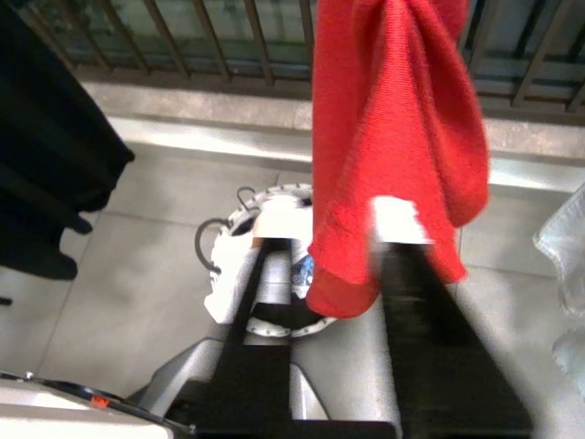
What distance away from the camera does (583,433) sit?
1041 millimetres

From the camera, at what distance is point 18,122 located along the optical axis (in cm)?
72.0

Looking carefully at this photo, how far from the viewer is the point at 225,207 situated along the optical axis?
147.4cm

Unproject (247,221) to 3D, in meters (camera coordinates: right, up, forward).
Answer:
(-0.114, -0.006, 1.109)

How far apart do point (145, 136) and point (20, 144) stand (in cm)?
82.0

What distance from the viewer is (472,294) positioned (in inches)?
46.73

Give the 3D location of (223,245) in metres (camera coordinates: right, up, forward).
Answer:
(-0.166, -0.063, 1.063)

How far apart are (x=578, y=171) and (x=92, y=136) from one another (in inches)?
44.20

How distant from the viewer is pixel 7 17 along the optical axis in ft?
2.19

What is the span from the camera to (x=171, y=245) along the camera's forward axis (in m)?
1.47

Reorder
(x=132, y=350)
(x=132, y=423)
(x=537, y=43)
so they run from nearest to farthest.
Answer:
1. (x=132, y=423)
2. (x=537, y=43)
3. (x=132, y=350)

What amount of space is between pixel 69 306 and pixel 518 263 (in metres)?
1.38

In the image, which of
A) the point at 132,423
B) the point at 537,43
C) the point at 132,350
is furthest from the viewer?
the point at 132,350

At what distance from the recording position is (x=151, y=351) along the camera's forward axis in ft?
4.40

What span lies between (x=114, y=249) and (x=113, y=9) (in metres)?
0.75

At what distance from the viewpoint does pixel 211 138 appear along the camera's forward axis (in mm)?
1427

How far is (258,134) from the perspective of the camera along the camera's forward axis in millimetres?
1319

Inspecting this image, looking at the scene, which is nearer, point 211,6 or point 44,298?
point 211,6

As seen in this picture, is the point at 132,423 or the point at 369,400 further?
the point at 369,400

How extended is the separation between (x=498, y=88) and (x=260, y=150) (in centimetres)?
68.9

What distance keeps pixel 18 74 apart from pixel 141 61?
68.1 centimetres

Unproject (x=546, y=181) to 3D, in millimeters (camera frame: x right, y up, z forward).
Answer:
(664, 100, 1158)
